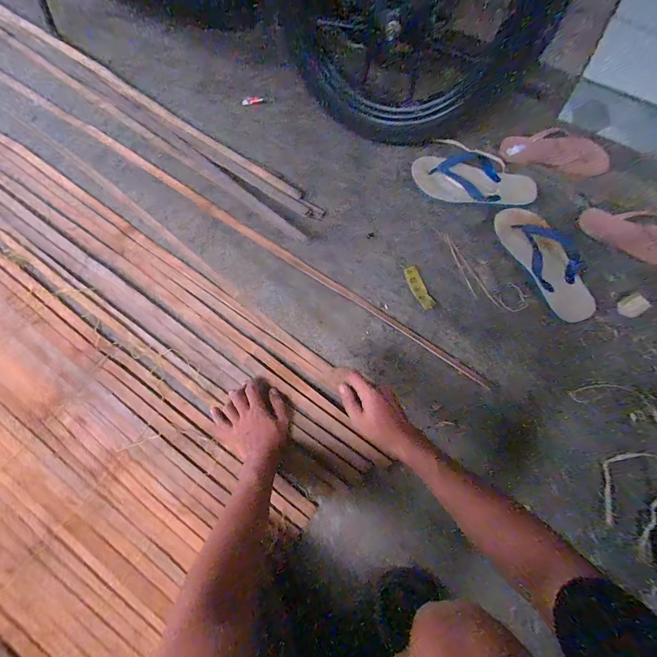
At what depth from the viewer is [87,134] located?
29.29 inches

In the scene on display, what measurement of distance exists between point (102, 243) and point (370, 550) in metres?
0.820

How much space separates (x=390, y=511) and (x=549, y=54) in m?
0.882

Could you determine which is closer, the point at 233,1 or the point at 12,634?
the point at 12,634

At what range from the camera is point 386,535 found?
1.753 ft

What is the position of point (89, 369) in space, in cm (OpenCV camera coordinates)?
(-47.1, 8.2, 60.1)

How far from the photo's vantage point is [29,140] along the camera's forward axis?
29.58 inches

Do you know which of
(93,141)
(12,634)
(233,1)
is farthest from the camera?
(93,141)

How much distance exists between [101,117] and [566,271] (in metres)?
1.159

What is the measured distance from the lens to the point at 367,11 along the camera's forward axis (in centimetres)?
59.7

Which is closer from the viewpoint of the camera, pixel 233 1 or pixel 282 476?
pixel 282 476

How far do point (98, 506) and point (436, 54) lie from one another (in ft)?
3.438

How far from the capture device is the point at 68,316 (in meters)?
0.632

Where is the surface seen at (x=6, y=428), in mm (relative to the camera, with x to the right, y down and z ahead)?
(-608, 189, 576)

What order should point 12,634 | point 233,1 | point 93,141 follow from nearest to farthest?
point 12,634 → point 233,1 → point 93,141

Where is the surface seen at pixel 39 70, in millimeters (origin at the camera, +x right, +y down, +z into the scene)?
(-763, -681, 806)

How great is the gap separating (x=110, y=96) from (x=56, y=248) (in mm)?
441

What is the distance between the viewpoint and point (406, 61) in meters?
0.616

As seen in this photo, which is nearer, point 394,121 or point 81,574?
point 81,574

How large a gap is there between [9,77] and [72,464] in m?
1.007

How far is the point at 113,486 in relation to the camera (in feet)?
1.818

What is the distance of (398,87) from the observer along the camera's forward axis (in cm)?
65.0

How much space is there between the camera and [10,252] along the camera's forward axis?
0.664m
